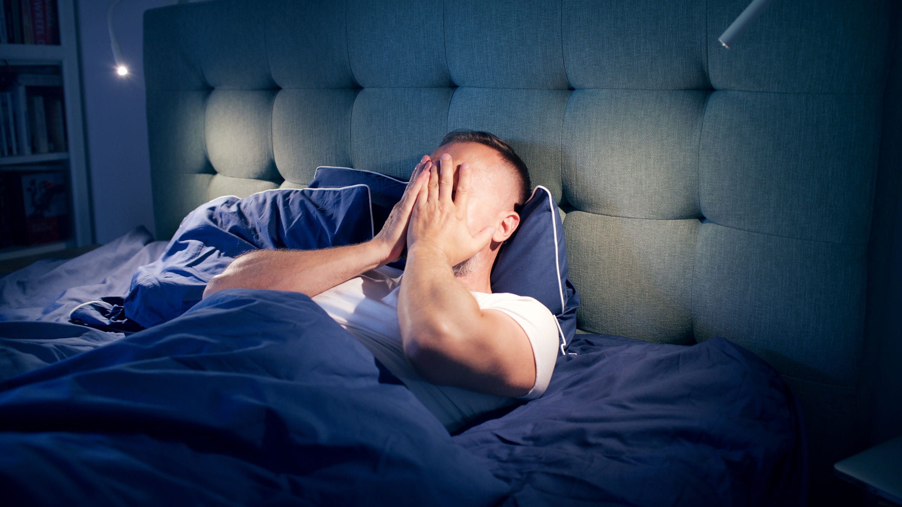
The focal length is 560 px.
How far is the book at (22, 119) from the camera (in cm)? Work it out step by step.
Edge pixels: (19, 84), (25, 155)
Physical size ≈ 29.8 cm
Size in the image = √((25 - 19)² + (155 - 84)²) = 71 px
Depth = focal length × physical size / size in the image = 560 × 29.8 / 71 = 235.0 cm
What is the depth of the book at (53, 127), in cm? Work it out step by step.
Edge pixels: (52, 96), (58, 151)
Physical size ≈ 24.6 cm
Size in the image = √((58 - 52)² + (151 - 96)²) = 55 px
Depth = focal length × physical size / size in the image = 560 × 24.6 / 55 = 250.5 cm
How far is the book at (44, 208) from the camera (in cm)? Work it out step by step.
Edge pixels: (42, 171), (49, 242)
Physical size ≈ 31.9 cm
Size in the image = √((49 - 42)² + (242 - 171)²) = 71 px
Depth = focal length × physical size / size in the image = 560 × 31.9 / 71 = 251.6 cm
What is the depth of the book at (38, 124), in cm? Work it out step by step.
Edge pixels: (35, 95), (41, 153)
Physical size ≈ 25.0 cm
Size in the image = √((41 - 35)² + (153 - 95)²) = 58 px
Depth = focal length × physical size / size in the image = 560 × 25.0 / 58 = 241.4 cm
